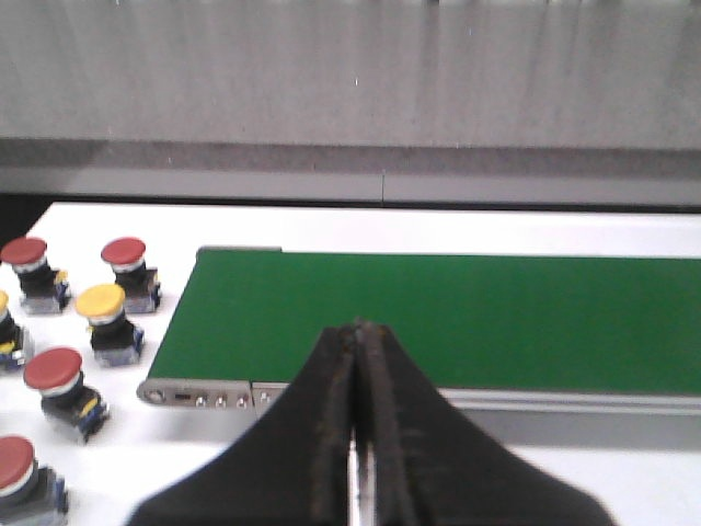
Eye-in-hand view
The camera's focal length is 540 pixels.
For a two-finger grasp, how wide is the yellow button at pixel (103, 300)? Measure in centimeters.
Answer: About 3.7 cm
Distance between the yellow button at pixel (103, 300) and the red button at pixel (52, 367) please
Measure in centimeters.
Answer: About 6.8 cm
How far into the scene is the red button at pixel (52, 367), counting from the camera? Measure in centimeters.
Answer: About 38.4 cm
